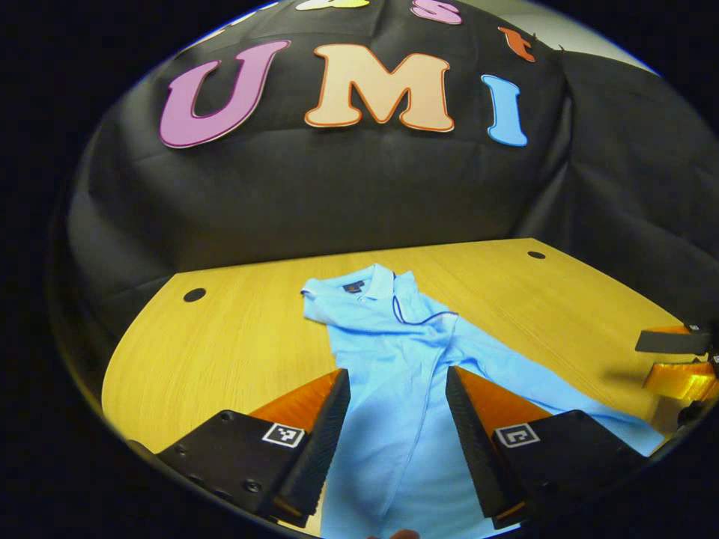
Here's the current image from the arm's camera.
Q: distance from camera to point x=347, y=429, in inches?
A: 6.3in from the camera.
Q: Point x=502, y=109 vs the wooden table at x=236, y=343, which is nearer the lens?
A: Pretty sure it's the wooden table at x=236, y=343.
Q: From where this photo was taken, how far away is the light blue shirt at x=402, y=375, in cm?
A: The depth is 20.8cm.
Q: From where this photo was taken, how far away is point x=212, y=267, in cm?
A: About 49.2cm from the camera.
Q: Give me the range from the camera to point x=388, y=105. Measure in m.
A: That's 0.385m.
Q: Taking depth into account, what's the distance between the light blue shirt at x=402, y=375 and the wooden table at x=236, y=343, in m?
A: approx 0.219m
